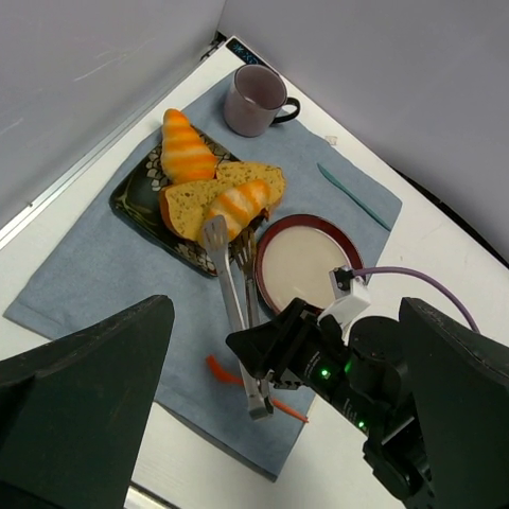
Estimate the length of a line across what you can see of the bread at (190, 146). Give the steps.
Actual size ≈ 6.4 cm
Edge pixels: (162, 146), (207, 146)
Size in pixels = 207 - 162 = 45 px
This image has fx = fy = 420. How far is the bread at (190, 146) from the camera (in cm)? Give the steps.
Distance from the camera = focal length × actual size / size in pixels = 420 × 6.4 / 45 = 59.7 cm
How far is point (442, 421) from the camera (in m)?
0.105
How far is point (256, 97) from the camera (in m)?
0.707
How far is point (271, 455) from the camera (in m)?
0.578
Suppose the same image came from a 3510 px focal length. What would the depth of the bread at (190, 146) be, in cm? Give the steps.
Distance from the camera = focal length × actual size / size in pixels = 3510 × 6.4 / 45 = 499.2 cm
